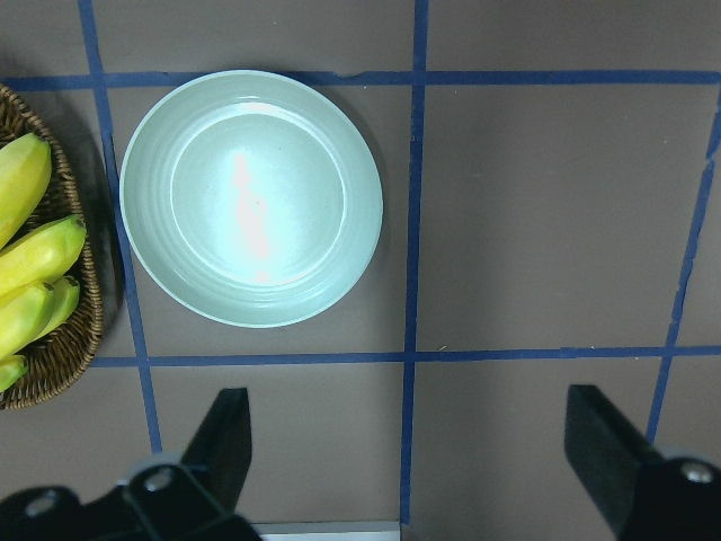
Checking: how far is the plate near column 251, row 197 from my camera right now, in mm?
I'd estimate 416 millimeters.
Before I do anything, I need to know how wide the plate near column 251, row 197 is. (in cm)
Maybe 19.6 centimeters.
